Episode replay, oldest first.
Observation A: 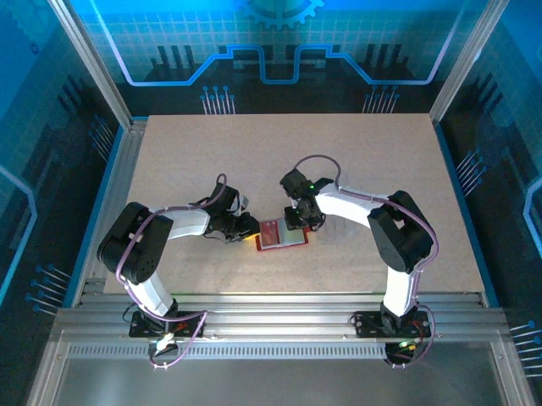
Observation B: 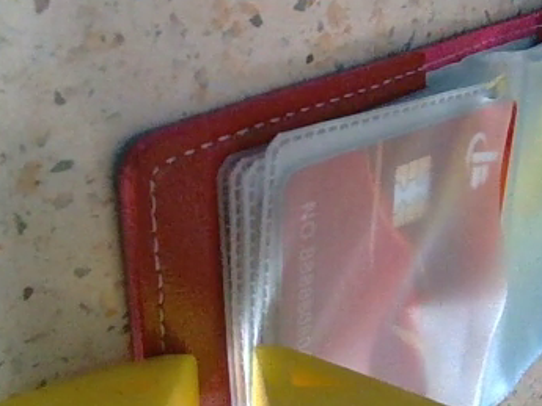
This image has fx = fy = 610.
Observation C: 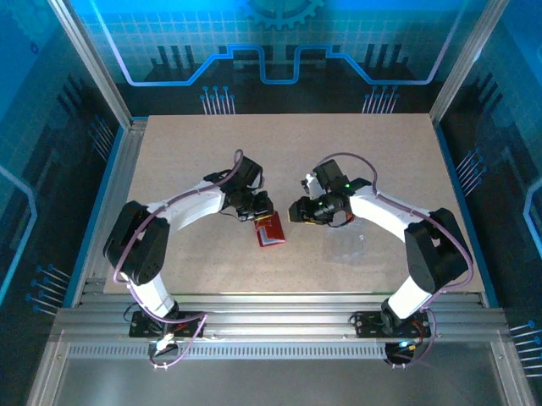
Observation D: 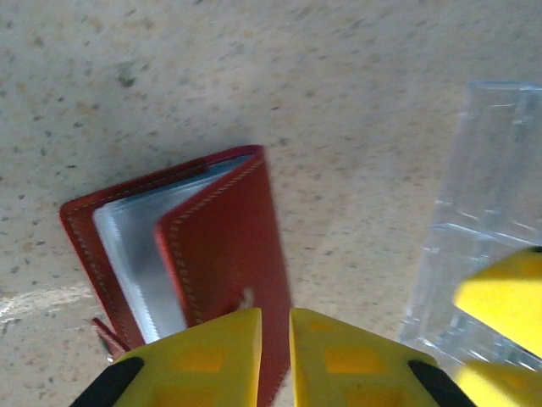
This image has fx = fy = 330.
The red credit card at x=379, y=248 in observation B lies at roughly 0.103 metres from the camera.
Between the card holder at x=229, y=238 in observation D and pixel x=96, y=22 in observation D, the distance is 0.086 metres.
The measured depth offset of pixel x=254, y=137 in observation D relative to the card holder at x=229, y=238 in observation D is 0.040 metres.
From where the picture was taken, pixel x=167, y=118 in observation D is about 0.130 metres away.
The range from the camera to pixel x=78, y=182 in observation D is 0.121 metres.
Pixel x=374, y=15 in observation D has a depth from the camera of 0.163 metres.
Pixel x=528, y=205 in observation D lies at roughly 0.304 metres from the camera.
